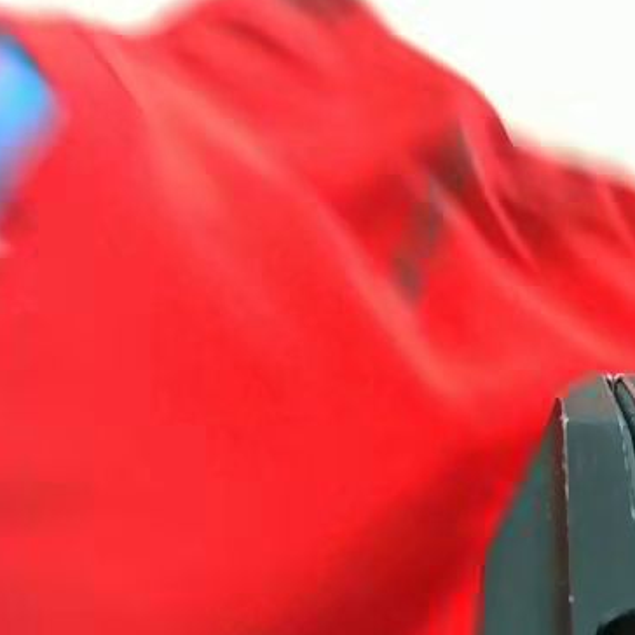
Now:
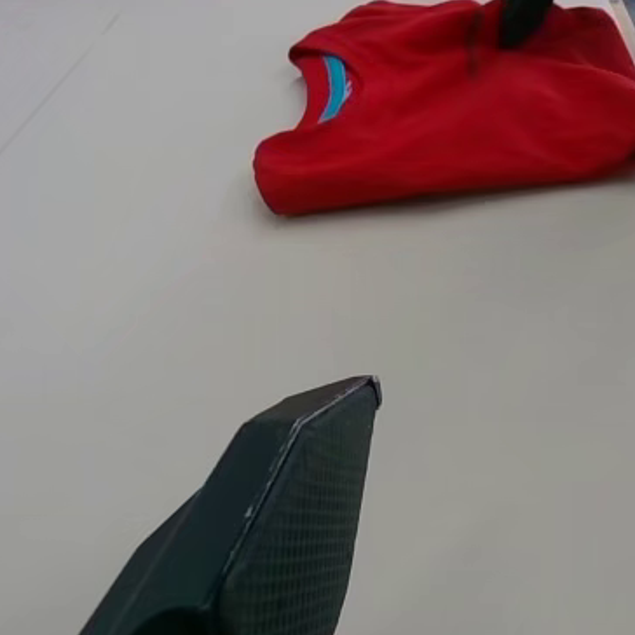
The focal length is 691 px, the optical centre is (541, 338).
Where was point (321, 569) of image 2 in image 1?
on the gripper
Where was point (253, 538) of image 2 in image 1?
on the gripper
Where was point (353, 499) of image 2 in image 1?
on the gripper
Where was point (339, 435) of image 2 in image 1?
on the gripper
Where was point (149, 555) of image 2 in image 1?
on the gripper
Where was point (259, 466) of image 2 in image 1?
on the gripper
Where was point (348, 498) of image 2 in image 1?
on the gripper
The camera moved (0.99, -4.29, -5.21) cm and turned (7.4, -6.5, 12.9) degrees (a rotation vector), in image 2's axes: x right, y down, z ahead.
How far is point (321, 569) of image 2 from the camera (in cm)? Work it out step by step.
Same point in image 1: it moves with the camera, so can't triangulate
Depth ≈ 7.5 cm
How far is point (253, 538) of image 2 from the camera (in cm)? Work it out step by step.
Same point in image 1: it moves with the camera, so can't triangulate
Depth ≈ 6.1 cm
